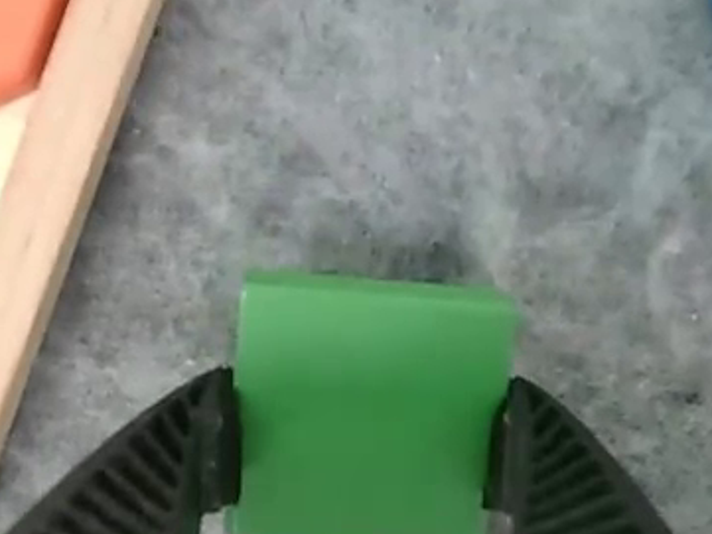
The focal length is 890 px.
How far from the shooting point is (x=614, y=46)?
145 mm

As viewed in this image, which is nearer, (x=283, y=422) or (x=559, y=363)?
(x=283, y=422)

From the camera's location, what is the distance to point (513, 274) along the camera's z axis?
0.144 m

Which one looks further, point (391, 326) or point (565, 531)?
point (391, 326)

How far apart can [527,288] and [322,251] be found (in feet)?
0.110

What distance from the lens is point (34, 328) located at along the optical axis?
13.0cm

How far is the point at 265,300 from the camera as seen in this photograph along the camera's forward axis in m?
0.119

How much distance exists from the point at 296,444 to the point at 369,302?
22mm

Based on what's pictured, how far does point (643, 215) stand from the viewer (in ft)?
0.479

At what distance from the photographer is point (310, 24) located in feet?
0.462

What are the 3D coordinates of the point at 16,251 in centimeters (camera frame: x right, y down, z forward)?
(-4.8, -0.2, 12.7)

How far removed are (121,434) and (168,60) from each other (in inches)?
2.39

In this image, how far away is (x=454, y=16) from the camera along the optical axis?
0.143 meters

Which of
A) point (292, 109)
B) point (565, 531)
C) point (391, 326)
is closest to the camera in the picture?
point (565, 531)

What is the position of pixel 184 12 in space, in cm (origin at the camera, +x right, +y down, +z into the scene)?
(-2.7, -4.0, 13.9)

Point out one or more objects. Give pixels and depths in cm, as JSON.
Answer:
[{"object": "green wooden square", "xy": [371, 422], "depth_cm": 12.2}]

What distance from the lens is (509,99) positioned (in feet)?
0.472
